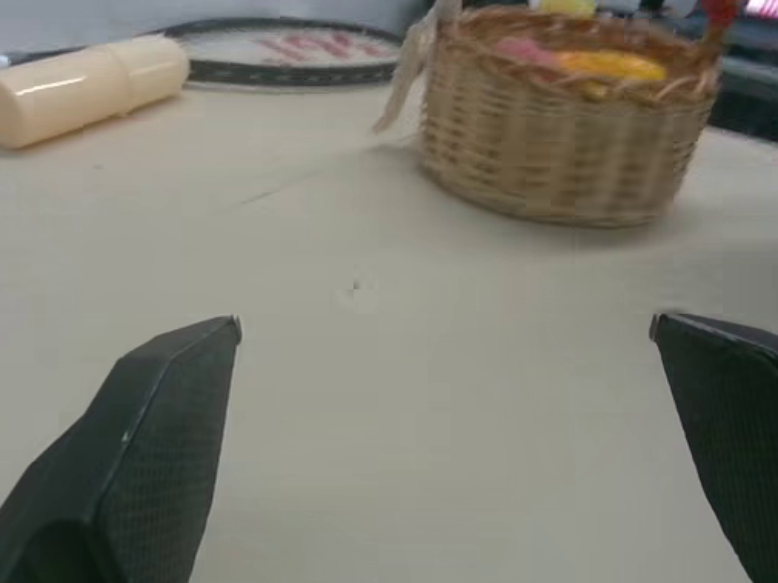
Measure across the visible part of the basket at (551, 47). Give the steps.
Actual size ≈ 20.4 cm
Edges: (428, 13), (717, 93)
Size in the image = √((717 − 428)² + (93 − 13)²) = 300 px
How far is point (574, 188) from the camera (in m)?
0.389
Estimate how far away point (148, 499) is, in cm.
6.6
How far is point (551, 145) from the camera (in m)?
0.377
